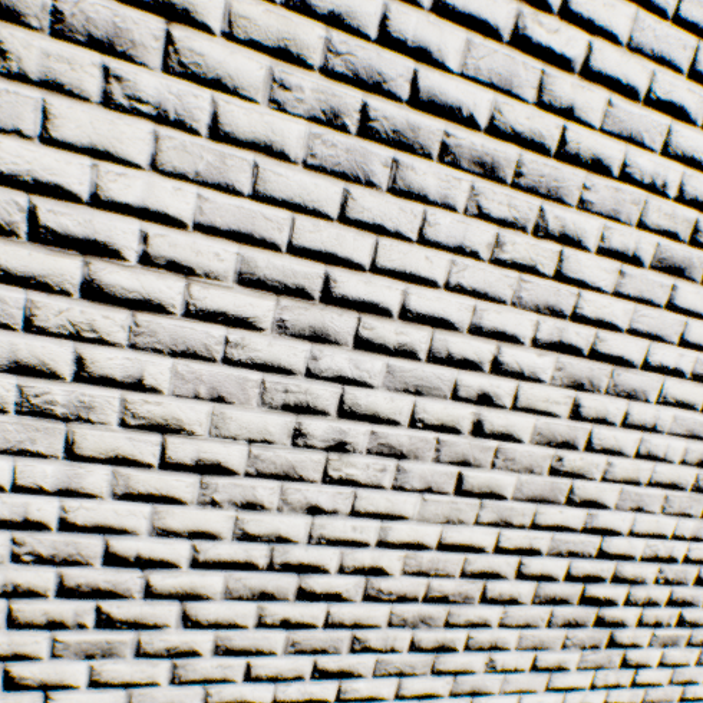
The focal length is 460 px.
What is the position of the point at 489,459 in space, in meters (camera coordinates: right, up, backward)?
(0.51, -0.41, -1.69)

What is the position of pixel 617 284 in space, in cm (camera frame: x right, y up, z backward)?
(94, 23, -169)

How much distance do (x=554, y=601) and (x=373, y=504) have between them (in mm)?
1019

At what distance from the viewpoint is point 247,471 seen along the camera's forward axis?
1.43 m

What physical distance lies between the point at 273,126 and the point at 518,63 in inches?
29.6

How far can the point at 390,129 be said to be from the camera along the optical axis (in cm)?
137

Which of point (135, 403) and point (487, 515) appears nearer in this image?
point (135, 403)

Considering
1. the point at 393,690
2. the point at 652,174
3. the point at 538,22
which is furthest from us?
the point at 393,690

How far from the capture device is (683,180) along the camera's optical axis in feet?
5.52

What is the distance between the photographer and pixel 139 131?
1.19 metres

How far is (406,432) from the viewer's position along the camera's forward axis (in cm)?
157

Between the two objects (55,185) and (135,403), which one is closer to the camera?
(55,185)

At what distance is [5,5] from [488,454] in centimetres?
183

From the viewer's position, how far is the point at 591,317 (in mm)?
1689

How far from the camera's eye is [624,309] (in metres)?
1.72

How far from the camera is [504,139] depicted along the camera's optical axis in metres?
1.47

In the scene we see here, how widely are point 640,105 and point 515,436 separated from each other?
1148 mm

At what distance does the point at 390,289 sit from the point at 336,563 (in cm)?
98

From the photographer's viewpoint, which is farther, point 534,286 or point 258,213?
point 534,286

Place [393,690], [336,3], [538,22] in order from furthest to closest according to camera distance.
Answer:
[393,690] → [538,22] → [336,3]

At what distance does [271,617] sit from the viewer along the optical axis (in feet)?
5.10

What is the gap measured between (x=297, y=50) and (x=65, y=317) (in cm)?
93

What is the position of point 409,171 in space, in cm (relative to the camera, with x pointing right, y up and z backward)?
(17, 52, -140)
